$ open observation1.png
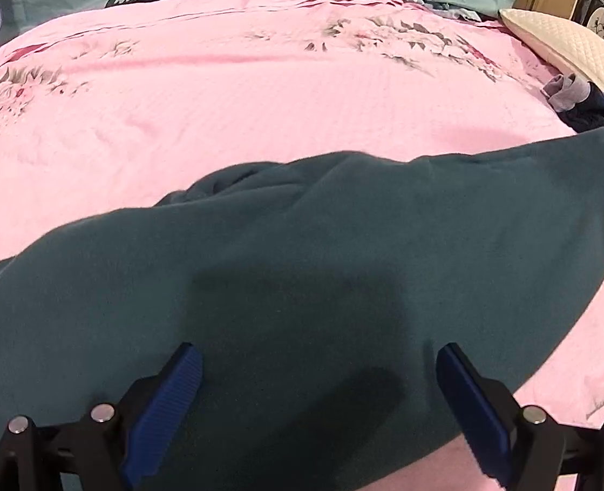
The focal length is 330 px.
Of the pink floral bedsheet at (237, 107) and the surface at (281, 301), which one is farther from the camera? The pink floral bedsheet at (237, 107)
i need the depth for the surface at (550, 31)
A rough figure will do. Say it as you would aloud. Fifty-one centimetres
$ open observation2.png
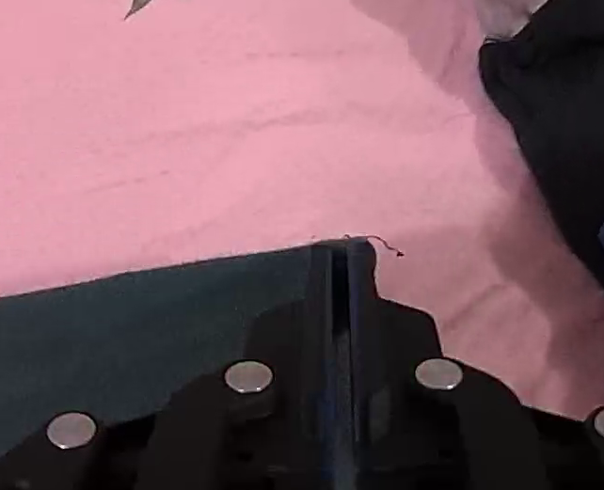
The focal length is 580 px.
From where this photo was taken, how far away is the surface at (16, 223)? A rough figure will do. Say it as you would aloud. Twenty-three centimetres
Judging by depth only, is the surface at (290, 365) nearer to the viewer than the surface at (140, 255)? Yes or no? Yes
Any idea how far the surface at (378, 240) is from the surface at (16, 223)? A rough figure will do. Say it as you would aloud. Fifteen centimetres
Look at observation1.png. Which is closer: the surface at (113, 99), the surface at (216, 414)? The surface at (216, 414)
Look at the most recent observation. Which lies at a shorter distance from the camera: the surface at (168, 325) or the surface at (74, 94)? The surface at (168, 325)
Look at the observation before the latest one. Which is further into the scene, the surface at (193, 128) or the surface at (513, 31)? The surface at (513, 31)
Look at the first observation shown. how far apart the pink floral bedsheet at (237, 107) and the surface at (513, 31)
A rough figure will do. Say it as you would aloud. Eighty-two centimetres
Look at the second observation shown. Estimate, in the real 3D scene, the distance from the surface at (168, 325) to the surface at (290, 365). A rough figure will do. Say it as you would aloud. Twelve centimetres
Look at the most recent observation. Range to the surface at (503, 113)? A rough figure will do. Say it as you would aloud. Twenty-six centimetres
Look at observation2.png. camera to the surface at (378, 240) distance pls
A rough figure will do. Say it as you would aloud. Twenty-three centimetres
